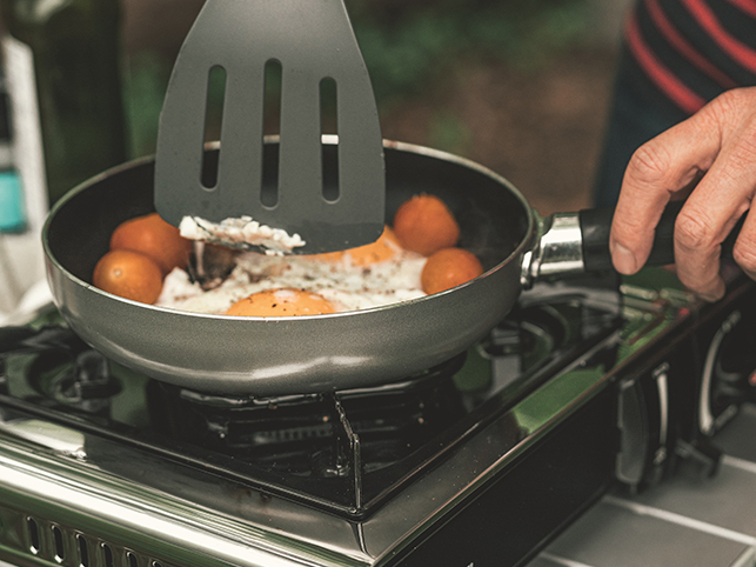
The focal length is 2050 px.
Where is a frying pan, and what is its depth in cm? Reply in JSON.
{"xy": [316, 335], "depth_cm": 91.0}
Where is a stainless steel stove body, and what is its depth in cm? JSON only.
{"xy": [301, 509], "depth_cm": 90.5}
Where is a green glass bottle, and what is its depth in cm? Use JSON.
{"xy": [62, 59], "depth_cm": 121.5}
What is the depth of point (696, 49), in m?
1.28
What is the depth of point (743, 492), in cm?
112.5
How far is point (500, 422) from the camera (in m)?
0.97
